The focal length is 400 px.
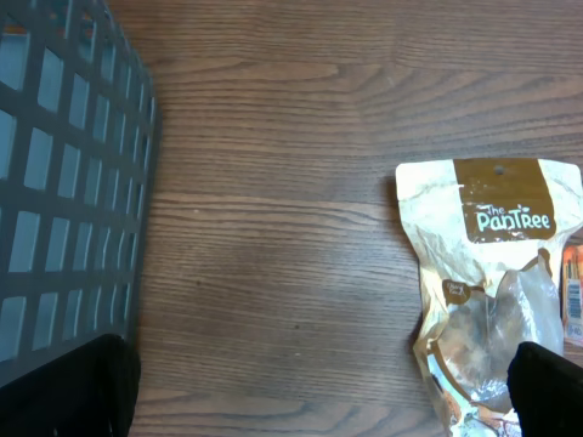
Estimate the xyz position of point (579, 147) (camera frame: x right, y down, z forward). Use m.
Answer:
(0.245, -0.060, 0.315)

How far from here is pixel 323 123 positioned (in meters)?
0.339

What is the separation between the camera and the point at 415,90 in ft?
1.100

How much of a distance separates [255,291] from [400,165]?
0.154 meters

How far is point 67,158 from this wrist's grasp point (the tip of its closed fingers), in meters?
0.173

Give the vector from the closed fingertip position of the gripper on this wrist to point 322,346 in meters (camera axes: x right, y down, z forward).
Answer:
(0.019, 0.069, 0.222)

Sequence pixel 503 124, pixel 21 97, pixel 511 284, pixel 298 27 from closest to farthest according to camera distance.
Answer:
1. pixel 21 97
2. pixel 511 284
3. pixel 503 124
4. pixel 298 27

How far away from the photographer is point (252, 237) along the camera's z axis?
333 mm

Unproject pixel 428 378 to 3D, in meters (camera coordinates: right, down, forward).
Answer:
(0.099, 0.115, 0.276)

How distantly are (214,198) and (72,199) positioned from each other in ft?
0.449

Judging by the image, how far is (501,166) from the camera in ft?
0.941

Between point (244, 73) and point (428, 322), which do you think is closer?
point (428, 322)

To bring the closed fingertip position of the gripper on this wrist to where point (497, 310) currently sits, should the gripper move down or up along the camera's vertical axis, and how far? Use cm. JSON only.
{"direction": "down", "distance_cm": 3.2}

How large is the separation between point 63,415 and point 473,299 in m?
0.274

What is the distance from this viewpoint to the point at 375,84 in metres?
0.339

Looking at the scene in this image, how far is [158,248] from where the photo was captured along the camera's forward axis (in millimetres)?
340

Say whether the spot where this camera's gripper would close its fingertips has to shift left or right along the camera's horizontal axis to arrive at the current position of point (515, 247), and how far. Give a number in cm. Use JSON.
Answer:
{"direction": "right", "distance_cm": 15.0}

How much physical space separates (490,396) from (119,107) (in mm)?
309

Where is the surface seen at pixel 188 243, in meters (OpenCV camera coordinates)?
(-0.085, 0.021, 0.338)

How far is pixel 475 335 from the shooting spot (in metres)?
0.272

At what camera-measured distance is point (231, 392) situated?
320 mm

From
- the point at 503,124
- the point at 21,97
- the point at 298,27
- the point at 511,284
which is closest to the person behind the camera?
the point at 21,97

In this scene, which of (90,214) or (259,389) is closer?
(90,214)

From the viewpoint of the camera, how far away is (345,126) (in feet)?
1.107

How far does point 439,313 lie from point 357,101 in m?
0.189

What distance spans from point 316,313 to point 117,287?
150mm

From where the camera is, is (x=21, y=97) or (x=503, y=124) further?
(x=503, y=124)
